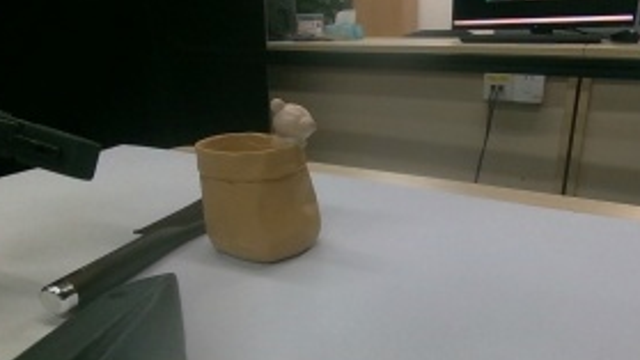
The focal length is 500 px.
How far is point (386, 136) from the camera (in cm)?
168.0
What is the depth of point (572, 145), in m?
1.445
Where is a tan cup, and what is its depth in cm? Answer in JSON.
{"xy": [260, 205], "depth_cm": 33.1}
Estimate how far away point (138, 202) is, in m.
0.470
